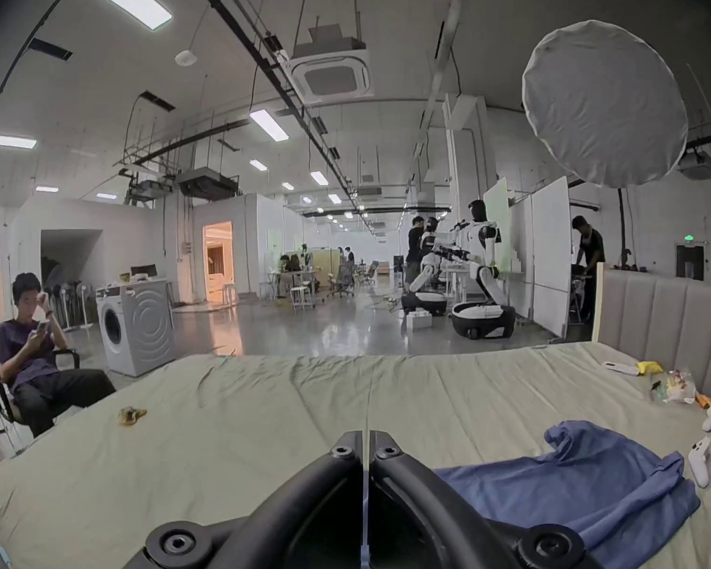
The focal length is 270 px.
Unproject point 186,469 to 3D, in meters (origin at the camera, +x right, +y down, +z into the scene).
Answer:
(-0.330, 0.338, 0.361)

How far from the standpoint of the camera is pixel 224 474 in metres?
0.366

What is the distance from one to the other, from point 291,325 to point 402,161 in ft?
19.849

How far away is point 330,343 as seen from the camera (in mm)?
3018

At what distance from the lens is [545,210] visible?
8.559ft

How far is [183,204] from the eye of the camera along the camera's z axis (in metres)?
6.547

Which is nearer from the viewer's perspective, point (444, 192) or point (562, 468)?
point (562, 468)

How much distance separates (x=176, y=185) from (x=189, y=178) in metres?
1.070

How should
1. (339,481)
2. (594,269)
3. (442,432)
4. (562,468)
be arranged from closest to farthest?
1. (339,481)
2. (562,468)
3. (442,432)
4. (594,269)

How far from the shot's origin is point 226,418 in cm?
56.3

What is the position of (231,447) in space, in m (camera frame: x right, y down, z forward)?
(-0.265, 0.329, 0.450)

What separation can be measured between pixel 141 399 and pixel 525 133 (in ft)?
28.146

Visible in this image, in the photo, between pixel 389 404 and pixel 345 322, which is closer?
pixel 389 404

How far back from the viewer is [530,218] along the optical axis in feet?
10.073

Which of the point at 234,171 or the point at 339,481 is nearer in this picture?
the point at 339,481

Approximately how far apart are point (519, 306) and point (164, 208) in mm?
8732

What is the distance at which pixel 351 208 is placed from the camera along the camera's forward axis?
7.621m

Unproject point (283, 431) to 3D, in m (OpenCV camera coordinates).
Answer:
(-0.162, 0.320, 0.519)

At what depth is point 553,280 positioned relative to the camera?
252.3 cm

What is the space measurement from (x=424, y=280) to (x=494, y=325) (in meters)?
1.594

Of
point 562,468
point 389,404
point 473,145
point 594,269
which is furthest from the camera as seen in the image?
point 473,145

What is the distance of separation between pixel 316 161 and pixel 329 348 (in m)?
6.093

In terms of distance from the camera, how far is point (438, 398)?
0.646 m
